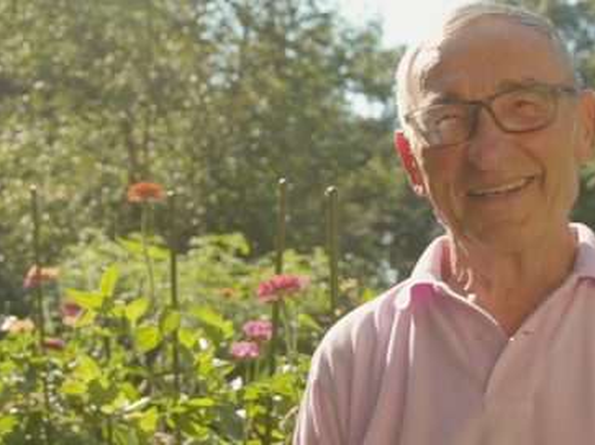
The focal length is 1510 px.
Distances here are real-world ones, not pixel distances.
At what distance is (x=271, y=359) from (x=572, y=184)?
1.45 metres

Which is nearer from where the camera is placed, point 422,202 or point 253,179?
point 253,179

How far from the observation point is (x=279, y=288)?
8.00ft

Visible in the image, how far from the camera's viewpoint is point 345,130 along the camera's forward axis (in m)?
12.2

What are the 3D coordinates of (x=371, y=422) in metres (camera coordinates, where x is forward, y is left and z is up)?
(1.26, -0.06, -0.17)

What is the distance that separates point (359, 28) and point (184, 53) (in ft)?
5.55

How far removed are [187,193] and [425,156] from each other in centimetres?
953

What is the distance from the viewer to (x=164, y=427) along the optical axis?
9.30 ft

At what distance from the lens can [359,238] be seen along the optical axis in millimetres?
11466

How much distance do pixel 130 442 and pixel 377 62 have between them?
10370 mm

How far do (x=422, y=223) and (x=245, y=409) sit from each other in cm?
1325

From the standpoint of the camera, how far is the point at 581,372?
4.05 feet

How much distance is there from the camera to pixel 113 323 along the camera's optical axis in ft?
11.0

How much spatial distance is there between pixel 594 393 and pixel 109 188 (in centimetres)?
981

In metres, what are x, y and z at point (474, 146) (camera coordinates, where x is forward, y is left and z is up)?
(1.23, -0.14, 0.06)

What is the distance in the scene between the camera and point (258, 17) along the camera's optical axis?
468 inches

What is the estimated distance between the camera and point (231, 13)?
11925 mm

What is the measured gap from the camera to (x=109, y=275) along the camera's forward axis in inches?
102

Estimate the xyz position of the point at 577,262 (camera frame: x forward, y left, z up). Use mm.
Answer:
(1278, -237, -34)

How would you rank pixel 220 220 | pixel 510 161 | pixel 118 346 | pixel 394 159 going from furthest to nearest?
pixel 394 159, pixel 220 220, pixel 118 346, pixel 510 161

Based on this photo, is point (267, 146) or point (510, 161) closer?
point (510, 161)

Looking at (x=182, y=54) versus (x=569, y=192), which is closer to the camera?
(x=569, y=192)

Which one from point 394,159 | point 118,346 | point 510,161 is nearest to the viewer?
point 510,161
